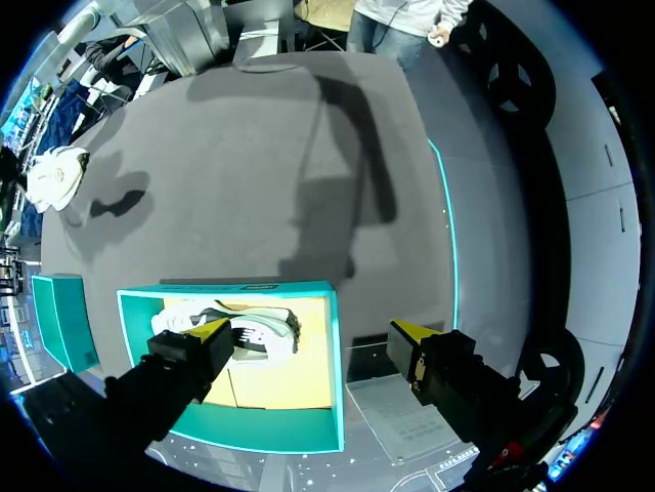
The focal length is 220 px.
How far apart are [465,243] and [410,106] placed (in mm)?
1162

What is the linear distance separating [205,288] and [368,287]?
0.297m

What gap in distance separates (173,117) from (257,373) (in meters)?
0.665

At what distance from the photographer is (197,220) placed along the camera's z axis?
0.395 meters

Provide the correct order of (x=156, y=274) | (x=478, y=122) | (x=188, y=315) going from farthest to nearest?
(x=478, y=122) > (x=156, y=274) > (x=188, y=315)

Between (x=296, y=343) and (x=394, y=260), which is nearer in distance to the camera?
(x=296, y=343)

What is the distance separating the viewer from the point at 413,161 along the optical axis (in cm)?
42.9

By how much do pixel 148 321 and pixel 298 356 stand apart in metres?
0.317

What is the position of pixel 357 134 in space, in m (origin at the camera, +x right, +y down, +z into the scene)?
(0.081, -0.241, 0.425)

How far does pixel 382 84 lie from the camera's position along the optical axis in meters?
0.439

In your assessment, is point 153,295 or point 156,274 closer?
point 153,295

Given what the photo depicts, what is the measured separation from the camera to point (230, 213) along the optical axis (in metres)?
0.399

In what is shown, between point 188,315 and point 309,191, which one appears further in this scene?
point 309,191

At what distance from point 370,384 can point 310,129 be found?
1.797ft

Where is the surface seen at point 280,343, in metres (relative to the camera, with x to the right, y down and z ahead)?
(-0.058, 0.143, 0.290)

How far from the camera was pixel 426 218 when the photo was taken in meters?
0.422

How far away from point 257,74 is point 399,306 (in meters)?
0.663

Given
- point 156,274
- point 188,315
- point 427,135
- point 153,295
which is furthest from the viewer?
point 427,135

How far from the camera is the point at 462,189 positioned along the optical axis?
128.0 centimetres

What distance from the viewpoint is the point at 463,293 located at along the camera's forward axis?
4.050 ft

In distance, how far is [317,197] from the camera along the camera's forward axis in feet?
1.347

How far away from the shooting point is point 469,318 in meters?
1.225

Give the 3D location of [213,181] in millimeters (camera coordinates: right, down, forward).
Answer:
(-225, -133, 402)
